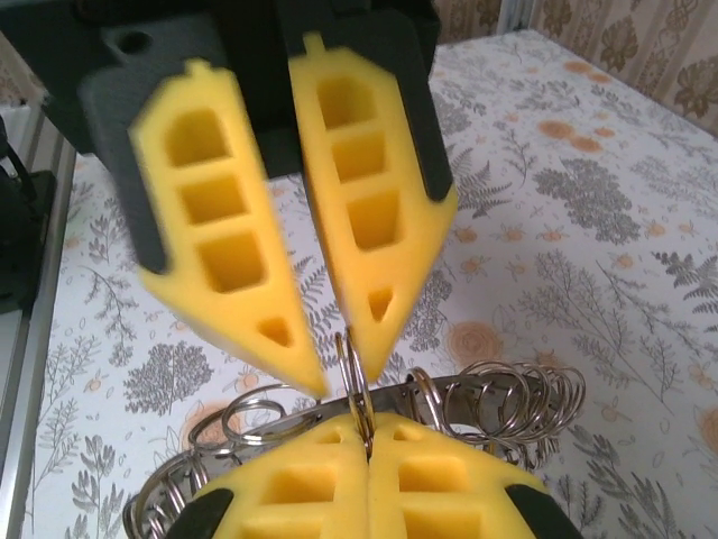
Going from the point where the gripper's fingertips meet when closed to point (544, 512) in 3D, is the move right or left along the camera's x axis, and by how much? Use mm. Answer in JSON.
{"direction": "right", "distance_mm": 23}

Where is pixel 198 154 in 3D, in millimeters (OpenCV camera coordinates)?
(-33, -23, 88)

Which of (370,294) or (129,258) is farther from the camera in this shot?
(129,258)

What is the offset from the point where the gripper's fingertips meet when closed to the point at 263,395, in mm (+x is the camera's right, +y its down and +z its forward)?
(-70, 53, 212)

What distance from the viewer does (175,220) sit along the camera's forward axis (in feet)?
0.256

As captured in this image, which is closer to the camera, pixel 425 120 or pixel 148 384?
pixel 425 120

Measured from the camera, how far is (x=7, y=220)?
0.388 m

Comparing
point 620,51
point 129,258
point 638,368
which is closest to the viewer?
point 638,368

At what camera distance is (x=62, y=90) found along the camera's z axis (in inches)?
3.79

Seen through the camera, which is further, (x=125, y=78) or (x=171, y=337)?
(x=171, y=337)

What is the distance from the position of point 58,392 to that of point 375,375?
32.6 centimetres

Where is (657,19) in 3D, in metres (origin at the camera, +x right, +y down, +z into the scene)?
(0.383, -0.323, 0.561)

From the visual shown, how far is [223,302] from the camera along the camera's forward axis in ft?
0.254

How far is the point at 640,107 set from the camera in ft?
1.798

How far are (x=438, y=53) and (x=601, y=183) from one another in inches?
14.03

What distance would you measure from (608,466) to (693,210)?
0.287 m

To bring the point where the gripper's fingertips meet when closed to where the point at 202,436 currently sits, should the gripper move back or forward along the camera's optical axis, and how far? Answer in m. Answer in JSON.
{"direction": "forward", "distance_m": 0.196}

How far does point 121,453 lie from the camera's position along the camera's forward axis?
11.14 inches

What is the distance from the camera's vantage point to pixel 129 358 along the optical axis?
1.084 feet

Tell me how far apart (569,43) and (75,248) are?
2.495ft

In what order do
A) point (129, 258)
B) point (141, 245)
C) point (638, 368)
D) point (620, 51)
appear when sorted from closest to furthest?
point (141, 245) → point (638, 368) → point (129, 258) → point (620, 51)

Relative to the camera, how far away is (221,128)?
83 millimetres

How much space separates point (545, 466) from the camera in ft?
0.879

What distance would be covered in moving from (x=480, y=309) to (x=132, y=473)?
269 mm

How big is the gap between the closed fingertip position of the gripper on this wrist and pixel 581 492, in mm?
231

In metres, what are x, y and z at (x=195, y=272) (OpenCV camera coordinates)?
(-0.030, 0.001, 0.078)

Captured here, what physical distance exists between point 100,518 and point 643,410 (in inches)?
13.74
